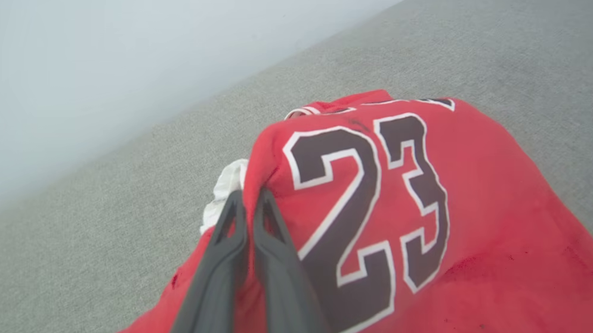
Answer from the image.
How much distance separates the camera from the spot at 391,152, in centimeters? It's 13.8 centimeters away.
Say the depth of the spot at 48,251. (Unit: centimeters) It's about 25.1 centimeters away.
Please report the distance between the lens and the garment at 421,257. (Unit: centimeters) That's 13.5 centimeters.
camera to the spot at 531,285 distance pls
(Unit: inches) Close to 7.5 inches.
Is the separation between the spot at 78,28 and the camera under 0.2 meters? No
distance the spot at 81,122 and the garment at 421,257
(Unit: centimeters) About 52.7 centimeters apart.
